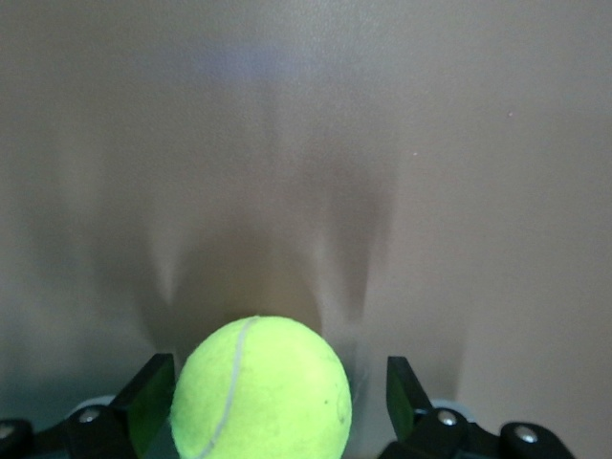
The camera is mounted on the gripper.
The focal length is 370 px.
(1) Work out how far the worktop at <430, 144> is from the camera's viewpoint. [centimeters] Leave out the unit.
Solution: 16.6
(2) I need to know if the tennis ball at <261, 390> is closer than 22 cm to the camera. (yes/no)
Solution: yes
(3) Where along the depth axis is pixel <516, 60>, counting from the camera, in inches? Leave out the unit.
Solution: 6.5
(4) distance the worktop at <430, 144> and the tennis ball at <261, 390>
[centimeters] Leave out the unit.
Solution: 12.5
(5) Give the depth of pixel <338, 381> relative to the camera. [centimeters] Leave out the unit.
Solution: 14.3
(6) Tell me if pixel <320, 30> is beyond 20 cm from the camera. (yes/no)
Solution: no
